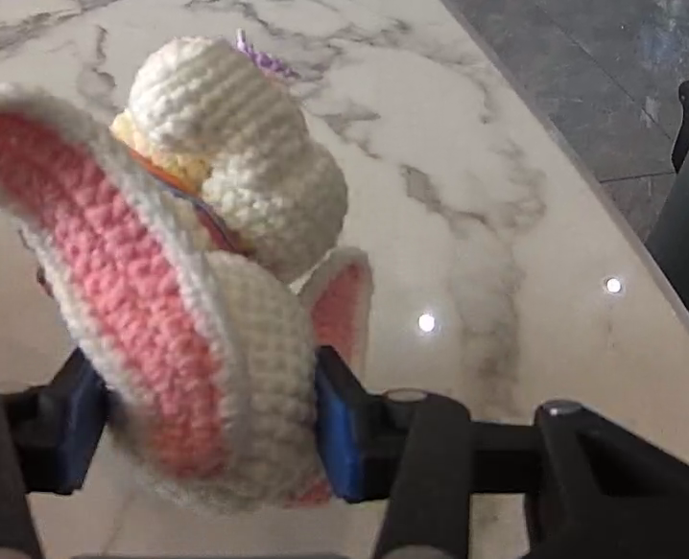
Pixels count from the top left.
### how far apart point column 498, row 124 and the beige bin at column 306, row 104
no beige bin in this image

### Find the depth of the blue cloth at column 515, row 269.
not visible

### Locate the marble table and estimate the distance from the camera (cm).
column 128, row 34, 44.9cm

